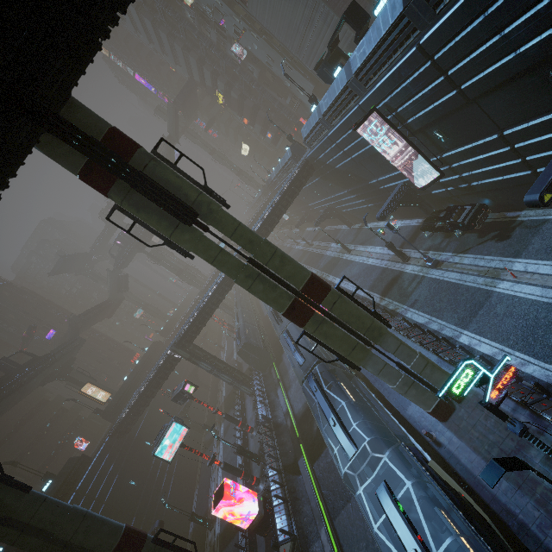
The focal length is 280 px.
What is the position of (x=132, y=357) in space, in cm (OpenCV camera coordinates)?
(-3532, 2004, 6788)

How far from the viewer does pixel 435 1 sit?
11.0 metres

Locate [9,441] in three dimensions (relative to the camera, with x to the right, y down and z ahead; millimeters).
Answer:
(-34214, 21170, 35375)

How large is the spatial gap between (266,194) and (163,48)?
33.9 metres

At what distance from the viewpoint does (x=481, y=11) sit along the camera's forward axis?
10.0m

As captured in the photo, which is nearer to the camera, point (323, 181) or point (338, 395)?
point (338, 395)

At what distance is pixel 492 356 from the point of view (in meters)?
13.8

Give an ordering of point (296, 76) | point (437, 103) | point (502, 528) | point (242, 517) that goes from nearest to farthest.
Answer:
point (502, 528)
point (437, 103)
point (242, 517)
point (296, 76)

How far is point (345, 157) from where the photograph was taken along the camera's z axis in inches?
997

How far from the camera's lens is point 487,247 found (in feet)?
58.9

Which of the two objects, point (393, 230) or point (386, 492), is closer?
point (386, 492)

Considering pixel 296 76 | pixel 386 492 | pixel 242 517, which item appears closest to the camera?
pixel 386 492

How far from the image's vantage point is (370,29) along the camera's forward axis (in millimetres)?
14344

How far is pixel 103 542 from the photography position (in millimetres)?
11750

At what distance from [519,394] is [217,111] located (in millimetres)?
83804

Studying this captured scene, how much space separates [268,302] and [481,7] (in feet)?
43.5

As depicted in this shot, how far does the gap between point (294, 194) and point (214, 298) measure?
15.3 metres

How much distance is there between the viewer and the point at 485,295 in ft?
52.8

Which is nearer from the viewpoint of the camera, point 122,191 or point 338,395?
point 122,191

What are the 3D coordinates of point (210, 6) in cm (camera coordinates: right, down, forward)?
(-932, -3806, 3897)

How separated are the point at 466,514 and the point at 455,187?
61.1 feet

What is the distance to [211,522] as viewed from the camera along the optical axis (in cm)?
2541

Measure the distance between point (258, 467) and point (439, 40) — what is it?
31473 mm
